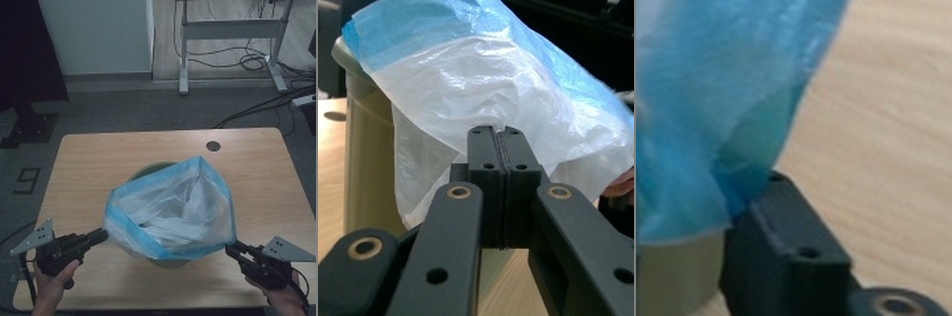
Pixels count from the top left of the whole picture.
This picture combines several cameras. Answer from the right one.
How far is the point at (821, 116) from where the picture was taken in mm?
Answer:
350
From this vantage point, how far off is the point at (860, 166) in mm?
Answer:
313
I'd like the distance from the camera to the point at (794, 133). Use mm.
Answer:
337
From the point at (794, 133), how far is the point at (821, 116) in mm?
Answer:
22
